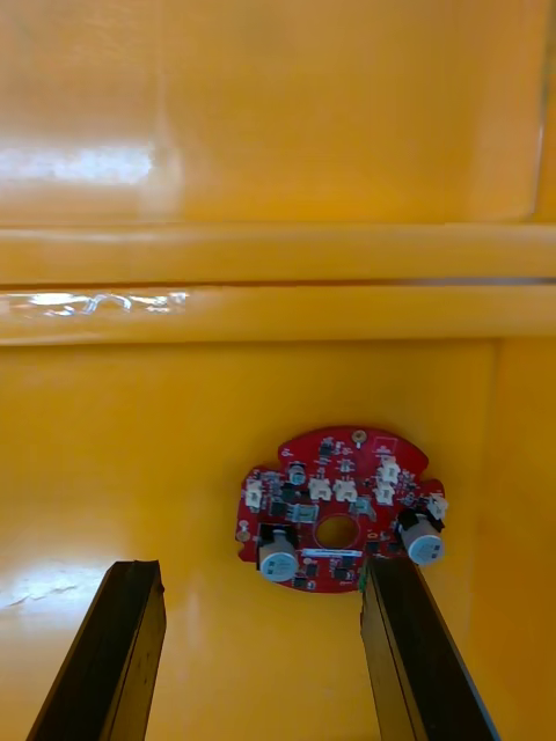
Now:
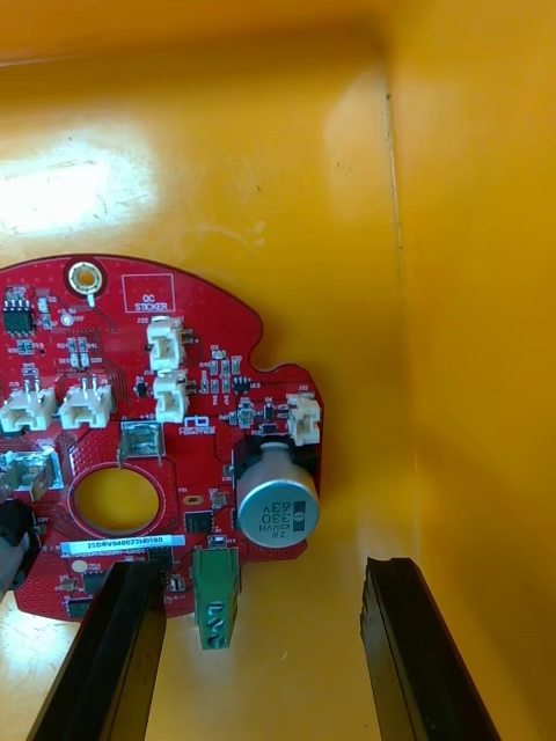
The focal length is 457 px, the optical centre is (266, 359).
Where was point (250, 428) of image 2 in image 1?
[409, 505]
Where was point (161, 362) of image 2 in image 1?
[388, 478]
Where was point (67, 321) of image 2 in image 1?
[345, 452]
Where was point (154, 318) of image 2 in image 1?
[383, 456]
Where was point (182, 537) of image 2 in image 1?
[361, 552]
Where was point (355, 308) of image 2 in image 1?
[462, 450]
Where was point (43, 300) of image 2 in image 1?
[339, 443]
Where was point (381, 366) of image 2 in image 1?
[470, 479]
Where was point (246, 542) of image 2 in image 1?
[390, 558]
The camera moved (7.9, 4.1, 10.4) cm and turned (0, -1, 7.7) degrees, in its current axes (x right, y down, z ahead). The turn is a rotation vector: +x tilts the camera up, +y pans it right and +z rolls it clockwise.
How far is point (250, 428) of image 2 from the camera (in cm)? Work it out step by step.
In image 1: (409, 505)
Lens distortion: small
Corrected for the turn = (409, 505) rotated by (0, 1, -7.7) degrees = (436, 485)
Parallax in x = 436 − 250 = 186 px
Pixels from centre = 436 − 266 = 170 px
Depth = (focal length × move right − pixels from centre × move ahead) / parallax = (457 × 7.9 − 170 × 10.4) / 186 = (3610.3 − 1768) / 186 = 1842.3 / 186 = 9.9 cm
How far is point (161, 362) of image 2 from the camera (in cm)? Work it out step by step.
In image 1: (388, 478)
Lens distortion: small
Corrected for the turn = (388, 478) rotated by (0, 1, -7.7) degrees = (412, 461)
Parallax in x = 412 − 161 = 251 px
Pixels from centre = 412 − 266 = 146 px
Depth = (focal length × move right − pixels from centre × move ahead) / parallax = (457 × 7.9 − 146 × 10.4) / 251 = (3610.3 − 1518.4) / 251 = 2091.9 / 251 = 8.3 cm
